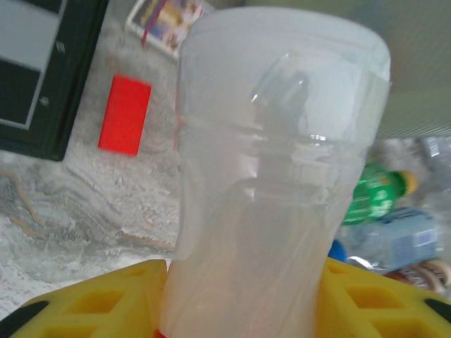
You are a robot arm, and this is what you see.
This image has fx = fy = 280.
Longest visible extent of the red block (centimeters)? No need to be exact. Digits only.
6
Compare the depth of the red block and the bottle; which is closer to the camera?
bottle
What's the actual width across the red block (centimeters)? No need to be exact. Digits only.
3
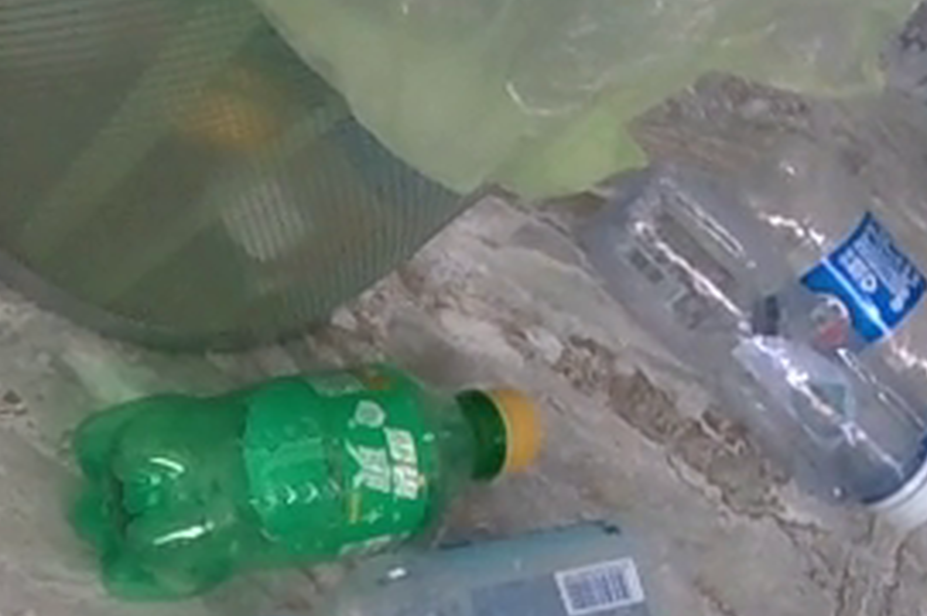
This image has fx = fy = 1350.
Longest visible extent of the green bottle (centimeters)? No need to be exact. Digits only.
16
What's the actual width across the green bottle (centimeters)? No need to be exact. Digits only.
6
